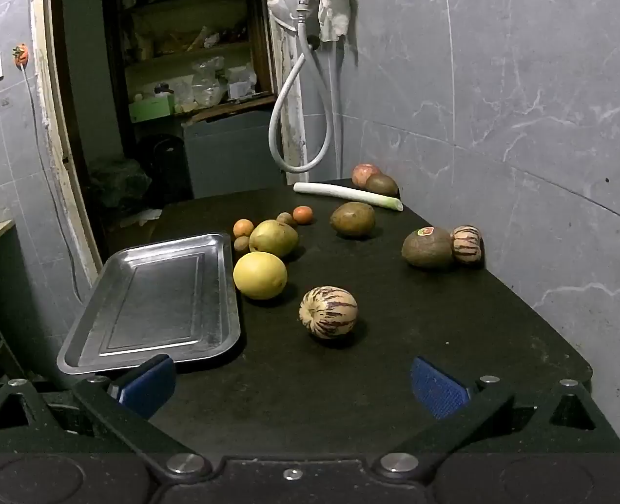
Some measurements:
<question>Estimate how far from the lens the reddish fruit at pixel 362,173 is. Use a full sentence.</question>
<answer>The z-distance from the camera to the reddish fruit at pixel 362,173 is 764mm.</answer>
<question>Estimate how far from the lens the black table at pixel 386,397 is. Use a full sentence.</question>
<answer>The z-distance from the camera to the black table at pixel 386,397 is 286mm.</answer>
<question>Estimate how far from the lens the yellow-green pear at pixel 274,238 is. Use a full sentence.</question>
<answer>The z-distance from the camera to the yellow-green pear at pixel 274,238 is 493mm.</answer>
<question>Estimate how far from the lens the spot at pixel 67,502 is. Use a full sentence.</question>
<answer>The z-distance from the camera to the spot at pixel 67,502 is 36mm.</answer>
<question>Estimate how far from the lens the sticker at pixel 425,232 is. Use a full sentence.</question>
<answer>The z-distance from the camera to the sticker at pixel 425,232 is 458mm.</answer>
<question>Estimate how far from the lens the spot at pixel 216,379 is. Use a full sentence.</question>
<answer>The z-distance from the camera to the spot at pixel 216,379 is 317mm.</answer>
